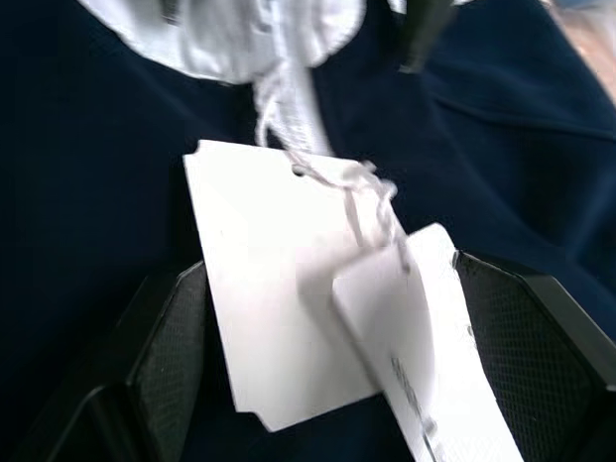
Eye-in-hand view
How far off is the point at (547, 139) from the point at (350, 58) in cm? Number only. 8.3
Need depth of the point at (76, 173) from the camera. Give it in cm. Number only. 8.5
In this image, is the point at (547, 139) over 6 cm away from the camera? Yes.
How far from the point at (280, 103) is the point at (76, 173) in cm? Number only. 6.1
